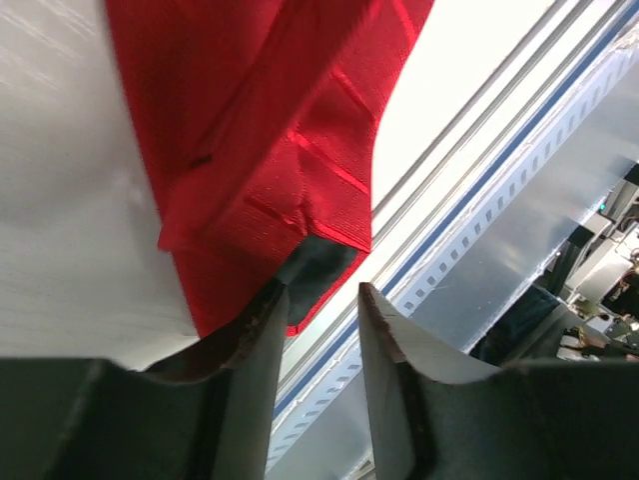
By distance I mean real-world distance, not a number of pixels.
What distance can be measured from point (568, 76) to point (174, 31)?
215 mm

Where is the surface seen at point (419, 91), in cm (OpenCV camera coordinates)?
(3.3, -5.2, 13.3)

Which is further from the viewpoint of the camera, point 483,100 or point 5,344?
point 483,100

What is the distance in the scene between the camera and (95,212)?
8.2cm

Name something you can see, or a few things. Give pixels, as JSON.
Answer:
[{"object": "tie", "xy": [270, 150]}]

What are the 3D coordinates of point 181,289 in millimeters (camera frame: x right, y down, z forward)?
(-41, 13, 113)

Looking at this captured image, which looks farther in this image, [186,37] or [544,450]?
[186,37]

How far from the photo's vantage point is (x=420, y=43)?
11.8 centimetres

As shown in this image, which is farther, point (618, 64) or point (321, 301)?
point (618, 64)

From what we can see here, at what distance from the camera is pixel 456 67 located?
13.8 cm

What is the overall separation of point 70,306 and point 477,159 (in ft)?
0.598

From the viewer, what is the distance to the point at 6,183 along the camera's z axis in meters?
0.069

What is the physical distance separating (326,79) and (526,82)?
135mm

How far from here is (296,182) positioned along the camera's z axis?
10.6 cm

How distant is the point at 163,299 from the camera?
0.111m

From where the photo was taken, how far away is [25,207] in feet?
0.240

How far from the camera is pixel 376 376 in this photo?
3.97 inches

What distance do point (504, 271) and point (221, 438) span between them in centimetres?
40.8
